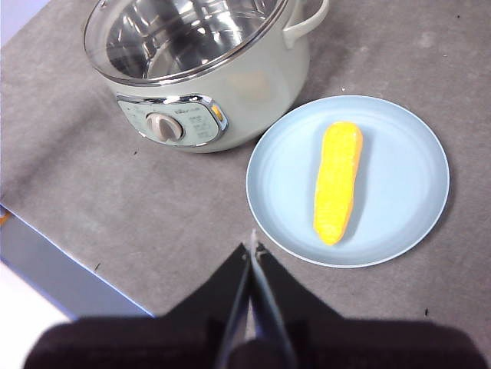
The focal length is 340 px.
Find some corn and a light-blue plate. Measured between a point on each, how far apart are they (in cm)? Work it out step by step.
Corn: pixel (343, 137), depth ≈ 35.4 cm
Light-blue plate: pixel (403, 178), depth ≈ 35.6 cm
Gap across the image ≈ 7.4 cm
Depth gap = 35.6 - 35.4 = 0.2 cm
Distance = √(gap across the image² + depth gap²) = √(7.4² + 0.2²) = 7.4 cm
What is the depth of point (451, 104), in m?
0.387
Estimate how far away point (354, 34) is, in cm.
47.5
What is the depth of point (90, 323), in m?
0.056
